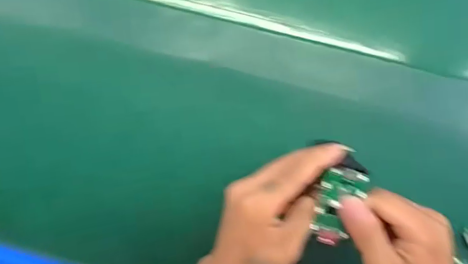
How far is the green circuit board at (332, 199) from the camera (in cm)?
26.3
